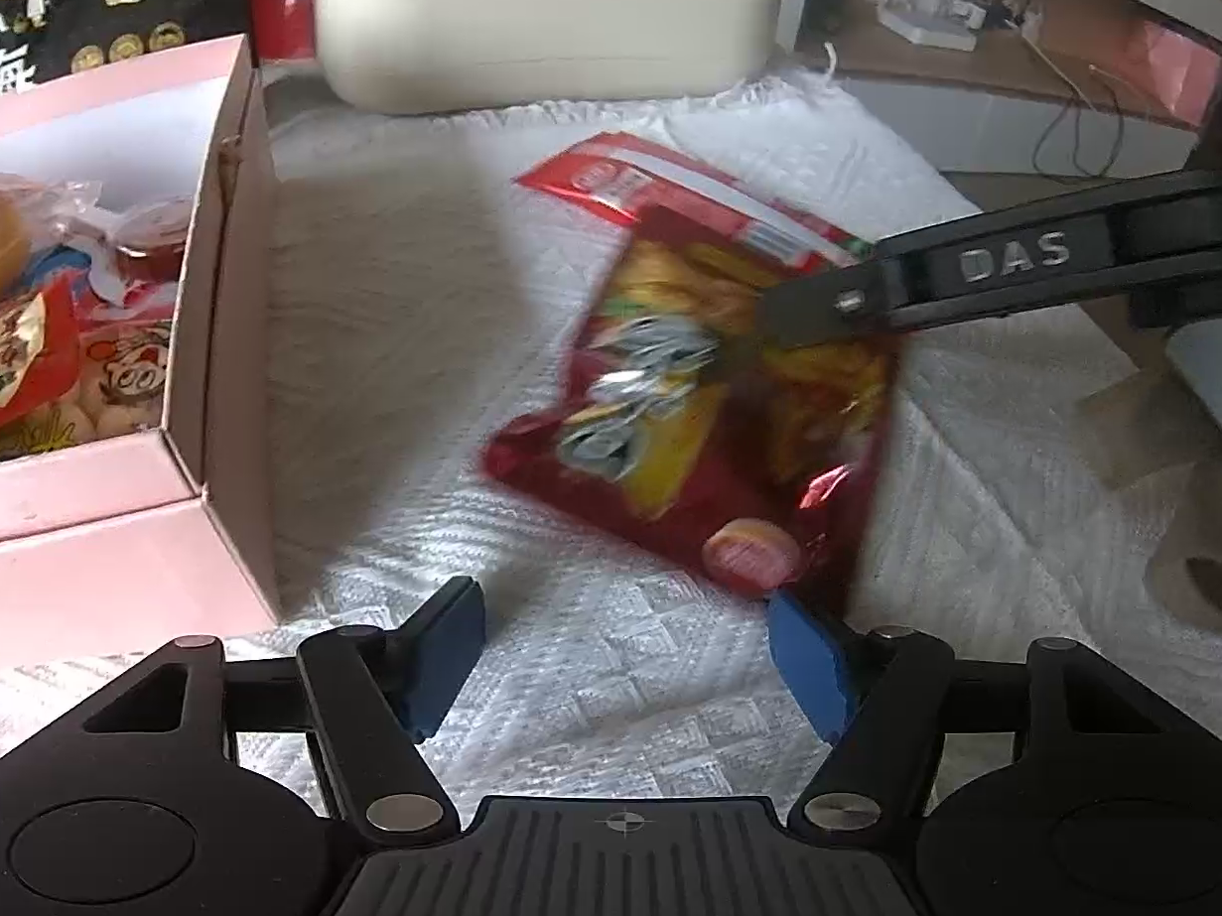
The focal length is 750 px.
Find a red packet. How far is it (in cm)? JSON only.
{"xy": [728, 455], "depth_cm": 19.9}
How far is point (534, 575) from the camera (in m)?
0.17
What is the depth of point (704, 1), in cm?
31.5
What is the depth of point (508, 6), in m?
0.29
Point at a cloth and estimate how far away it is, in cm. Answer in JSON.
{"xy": [430, 289], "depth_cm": 23.6}
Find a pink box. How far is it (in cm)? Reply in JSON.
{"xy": [137, 540], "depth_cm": 11.4}
